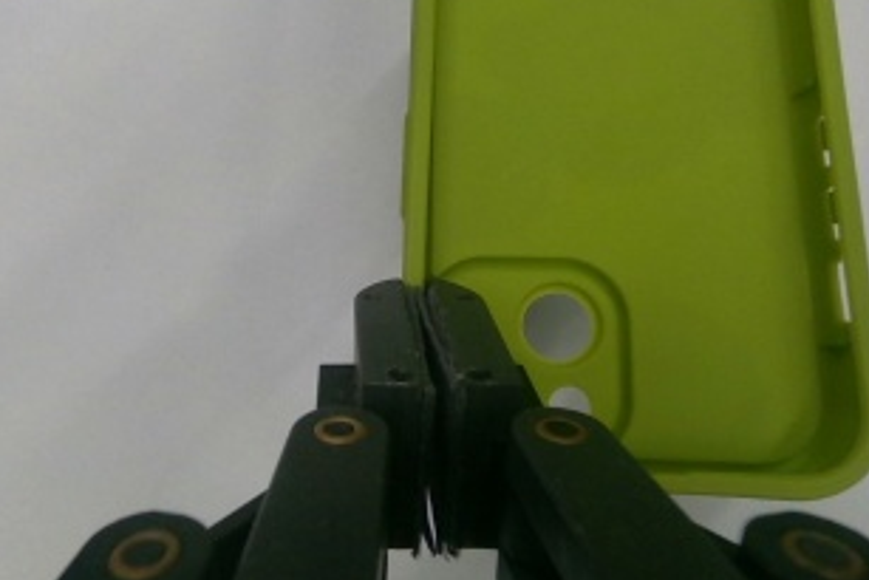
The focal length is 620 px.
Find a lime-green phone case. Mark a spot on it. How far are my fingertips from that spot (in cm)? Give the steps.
Where the fingertips would meet: pixel (404, 337), depth ≈ 11.4 cm
Lime-green phone case: pixel (632, 168), depth ≈ 10.5 cm
Forward = object depth - fingertip depth = 10.5 - 11.4 = -0.9 cm
Right of the fingertips ≈ 3.8 cm
Down from the fingertips ≈ -3.0 cm
Straight-line distance = √(forward² + right² + down²) = √((-0.9)² + 3.8² + (-3.0)²) = 4.9 cm
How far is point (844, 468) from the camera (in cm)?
8.6
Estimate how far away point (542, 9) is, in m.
0.11
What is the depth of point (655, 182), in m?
0.10
